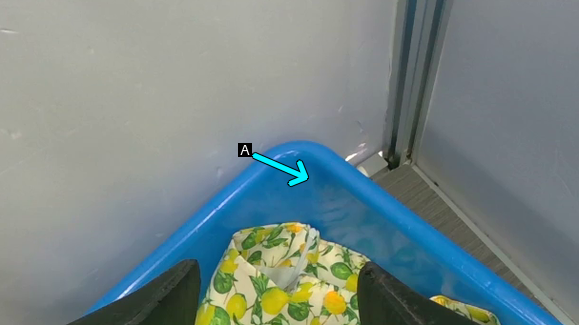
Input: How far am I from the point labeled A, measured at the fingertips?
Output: 22.7 cm
